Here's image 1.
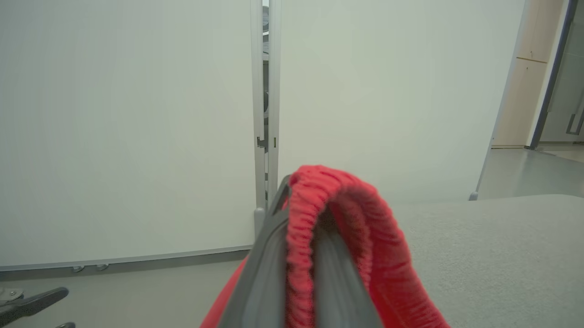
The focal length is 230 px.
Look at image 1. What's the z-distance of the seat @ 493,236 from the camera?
Somewhere near 445 millimetres.
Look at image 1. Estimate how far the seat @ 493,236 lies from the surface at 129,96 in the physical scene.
The distance is about 966 millimetres.
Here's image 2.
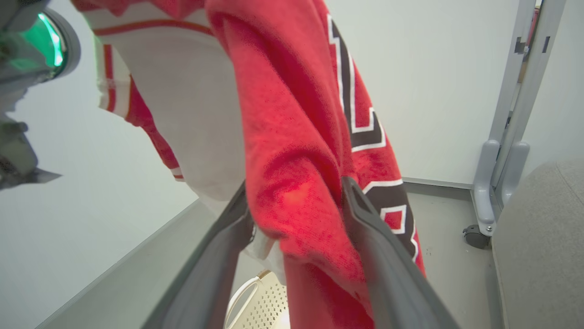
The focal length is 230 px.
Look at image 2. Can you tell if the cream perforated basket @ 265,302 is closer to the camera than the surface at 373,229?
no
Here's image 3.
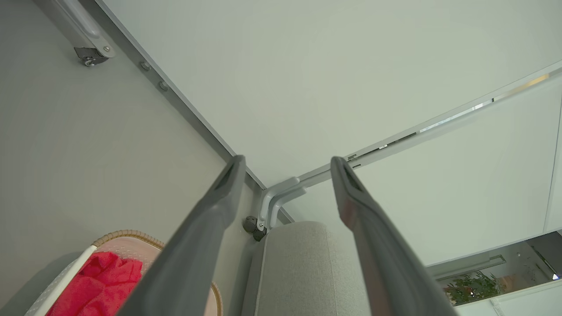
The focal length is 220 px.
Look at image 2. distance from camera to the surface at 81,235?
That's 620 millimetres.
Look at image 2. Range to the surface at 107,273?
Close to 747 millimetres.
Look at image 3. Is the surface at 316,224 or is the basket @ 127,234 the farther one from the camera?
The surface at 316,224, I'd say.
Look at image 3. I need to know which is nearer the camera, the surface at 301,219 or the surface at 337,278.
The surface at 337,278 is nearer.
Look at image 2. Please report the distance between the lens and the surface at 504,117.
Looks like 577 millimetres.
